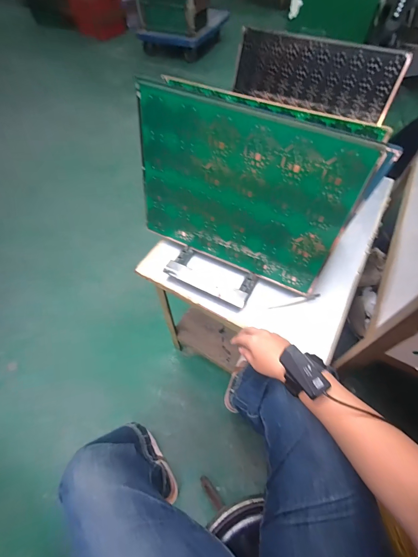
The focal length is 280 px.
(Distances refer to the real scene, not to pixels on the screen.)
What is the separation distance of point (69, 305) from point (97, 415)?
435 mm

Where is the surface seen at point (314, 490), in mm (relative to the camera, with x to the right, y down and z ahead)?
(150, 302, 402)

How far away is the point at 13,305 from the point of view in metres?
1.107

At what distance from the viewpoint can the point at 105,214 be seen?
4.934 ft

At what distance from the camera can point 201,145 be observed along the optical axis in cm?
51.4

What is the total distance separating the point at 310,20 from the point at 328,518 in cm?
235.9

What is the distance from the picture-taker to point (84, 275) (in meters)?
1.217

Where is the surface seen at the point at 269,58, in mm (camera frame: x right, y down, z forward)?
(154, -561, 718)

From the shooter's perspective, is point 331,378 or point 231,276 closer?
point 331,378

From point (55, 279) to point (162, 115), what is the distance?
932 millimetres

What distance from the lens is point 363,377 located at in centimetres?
96.9

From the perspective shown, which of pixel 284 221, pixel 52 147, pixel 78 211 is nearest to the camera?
pixel 284 221

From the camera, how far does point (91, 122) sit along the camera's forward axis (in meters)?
1.880

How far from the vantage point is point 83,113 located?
1954 millimetres

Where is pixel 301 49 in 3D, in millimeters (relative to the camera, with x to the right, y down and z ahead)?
(224, -556, 686)

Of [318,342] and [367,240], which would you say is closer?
[318,342]

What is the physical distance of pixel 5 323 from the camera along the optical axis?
1073 millimetres

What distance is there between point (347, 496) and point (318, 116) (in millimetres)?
619

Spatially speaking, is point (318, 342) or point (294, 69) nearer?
point (318, 342)

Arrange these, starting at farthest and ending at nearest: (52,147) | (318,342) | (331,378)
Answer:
1. (52,147)
2. (318,342)
3. (331,378)

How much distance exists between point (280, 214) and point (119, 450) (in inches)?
20.74

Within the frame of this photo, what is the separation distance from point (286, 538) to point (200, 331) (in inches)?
23.61

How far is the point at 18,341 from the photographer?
1.063 m
